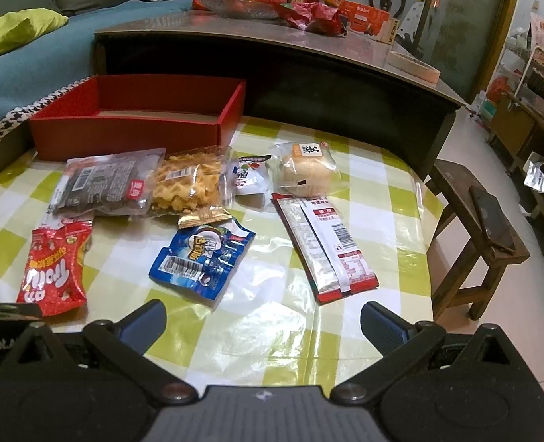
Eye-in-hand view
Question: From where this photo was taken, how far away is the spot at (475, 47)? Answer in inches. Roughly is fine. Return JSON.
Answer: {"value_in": 79}

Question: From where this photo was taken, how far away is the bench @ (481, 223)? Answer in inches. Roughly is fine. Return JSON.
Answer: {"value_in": 17}

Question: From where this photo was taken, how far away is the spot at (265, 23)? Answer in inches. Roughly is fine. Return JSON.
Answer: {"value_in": 22}

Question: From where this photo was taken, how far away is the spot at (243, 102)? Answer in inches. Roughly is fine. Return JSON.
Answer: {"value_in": 18}

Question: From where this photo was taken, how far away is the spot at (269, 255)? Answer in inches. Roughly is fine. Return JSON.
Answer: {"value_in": 11}

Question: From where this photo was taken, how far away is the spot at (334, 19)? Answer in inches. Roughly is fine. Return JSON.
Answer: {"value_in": 20}

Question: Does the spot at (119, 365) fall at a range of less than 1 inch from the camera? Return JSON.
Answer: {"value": false}

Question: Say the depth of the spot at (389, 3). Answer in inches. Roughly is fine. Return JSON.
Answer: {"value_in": 113}

